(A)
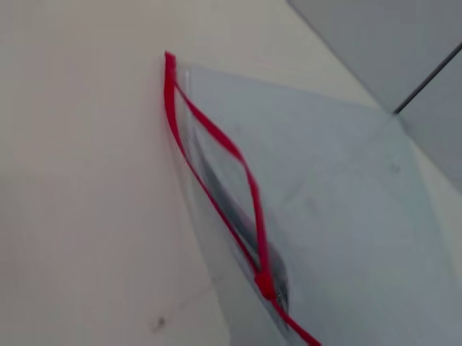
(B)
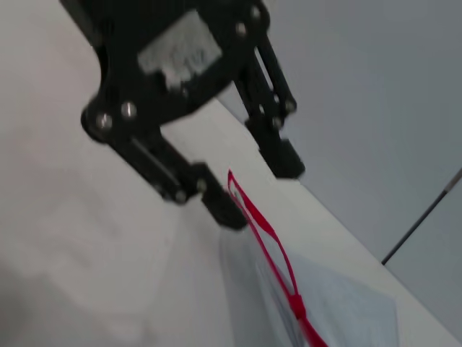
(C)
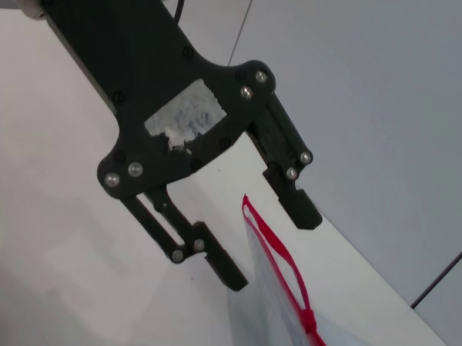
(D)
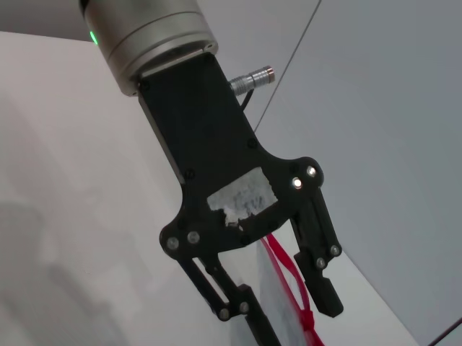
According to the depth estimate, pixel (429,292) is 0.531 metres from the camera.
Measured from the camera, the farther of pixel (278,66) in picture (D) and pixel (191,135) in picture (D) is pixel (278,66) in picture (D).
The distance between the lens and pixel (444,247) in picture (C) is 0.502 metres.
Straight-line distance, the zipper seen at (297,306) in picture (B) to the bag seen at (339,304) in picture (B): 0.063 metres.
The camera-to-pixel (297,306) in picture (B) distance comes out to 0.414 metres.
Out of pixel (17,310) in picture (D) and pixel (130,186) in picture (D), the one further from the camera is pixel (130,186) in picture (D).
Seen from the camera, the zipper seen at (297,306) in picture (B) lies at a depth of 0.414 metres.
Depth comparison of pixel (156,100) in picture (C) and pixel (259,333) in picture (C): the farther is pixel (259,333) in picture (C).
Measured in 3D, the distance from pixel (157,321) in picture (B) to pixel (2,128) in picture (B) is 0.254 metres.
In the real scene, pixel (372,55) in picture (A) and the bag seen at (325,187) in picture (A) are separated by 0.174 metres, point to point.
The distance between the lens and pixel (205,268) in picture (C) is 0.449 metres.
